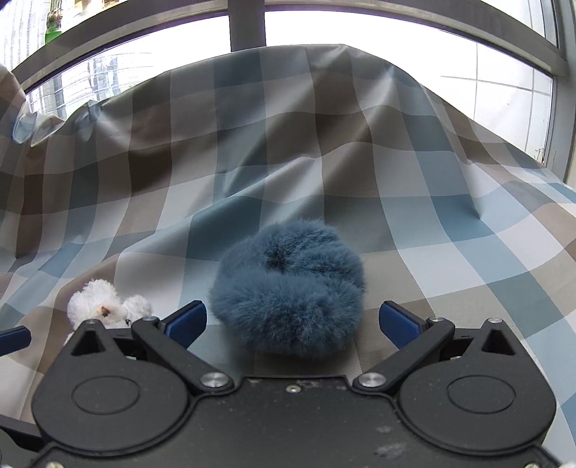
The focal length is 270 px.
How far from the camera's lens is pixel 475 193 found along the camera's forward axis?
10.69 inches

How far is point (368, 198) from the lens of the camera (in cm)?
26.0

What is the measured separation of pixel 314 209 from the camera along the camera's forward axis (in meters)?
0.25

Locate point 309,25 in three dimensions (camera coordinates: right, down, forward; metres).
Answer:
(0.037, -0.498, 0.483)

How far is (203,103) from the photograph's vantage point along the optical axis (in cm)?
29.5

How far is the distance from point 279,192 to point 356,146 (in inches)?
3.90

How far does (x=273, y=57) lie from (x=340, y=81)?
0.310 feet

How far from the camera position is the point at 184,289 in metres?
0.20

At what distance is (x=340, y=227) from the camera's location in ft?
0.81

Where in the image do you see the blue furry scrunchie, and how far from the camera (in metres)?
(290, 290), 0.129 metres

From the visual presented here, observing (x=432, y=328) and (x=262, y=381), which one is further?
(x=432, y=328)

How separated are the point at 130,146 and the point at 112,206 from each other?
82mm

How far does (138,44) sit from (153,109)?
0.40 m

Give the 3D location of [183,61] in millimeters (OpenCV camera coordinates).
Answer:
(-259, -411, 490)

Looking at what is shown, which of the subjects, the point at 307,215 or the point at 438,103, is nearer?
the point at 307,215

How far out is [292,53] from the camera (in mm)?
298

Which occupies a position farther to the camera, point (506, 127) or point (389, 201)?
point (506, 127)

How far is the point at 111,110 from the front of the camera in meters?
0.29
